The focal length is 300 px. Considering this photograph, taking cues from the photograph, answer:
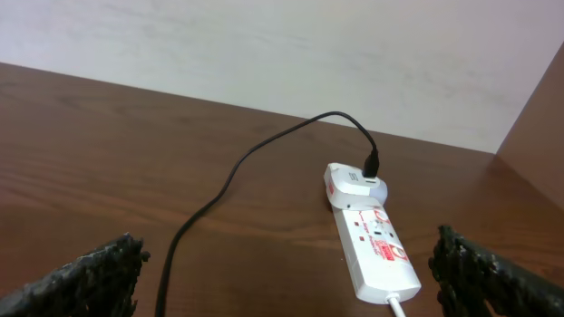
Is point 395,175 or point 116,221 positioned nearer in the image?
point 116,221

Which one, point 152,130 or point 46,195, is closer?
point 46,195

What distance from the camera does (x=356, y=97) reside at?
0.606 m

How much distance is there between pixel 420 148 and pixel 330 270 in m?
0.411

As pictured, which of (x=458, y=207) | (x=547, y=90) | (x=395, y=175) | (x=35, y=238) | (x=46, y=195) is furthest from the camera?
(x=547, y=90)

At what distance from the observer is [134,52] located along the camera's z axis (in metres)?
0.550

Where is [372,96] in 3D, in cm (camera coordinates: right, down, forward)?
(18.6, -12.8, 60.6)

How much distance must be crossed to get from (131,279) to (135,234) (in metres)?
0.228

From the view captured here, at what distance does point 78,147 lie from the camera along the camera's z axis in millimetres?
388

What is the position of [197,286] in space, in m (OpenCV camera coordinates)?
(-0.074, 0.112, 0.257)

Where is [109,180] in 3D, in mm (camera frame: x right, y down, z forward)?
(-205, 26, 347)

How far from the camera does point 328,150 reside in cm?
51.8

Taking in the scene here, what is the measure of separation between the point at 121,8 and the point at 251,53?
0.240m

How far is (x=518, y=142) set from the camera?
0.614 meters

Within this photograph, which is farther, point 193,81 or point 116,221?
point 193,81

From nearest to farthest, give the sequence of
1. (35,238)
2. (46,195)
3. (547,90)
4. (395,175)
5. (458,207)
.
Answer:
(35,238)
(46,195)
(458,207)
(395,175)
(547,90)

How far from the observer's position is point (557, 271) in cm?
36.9

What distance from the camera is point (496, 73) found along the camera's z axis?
23.05 inches

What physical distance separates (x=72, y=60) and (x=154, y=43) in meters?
0.165

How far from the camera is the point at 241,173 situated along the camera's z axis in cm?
41.1

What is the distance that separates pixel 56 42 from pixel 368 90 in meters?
0.604

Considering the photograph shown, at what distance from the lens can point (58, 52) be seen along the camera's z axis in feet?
1.798

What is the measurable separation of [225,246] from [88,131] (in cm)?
28.6
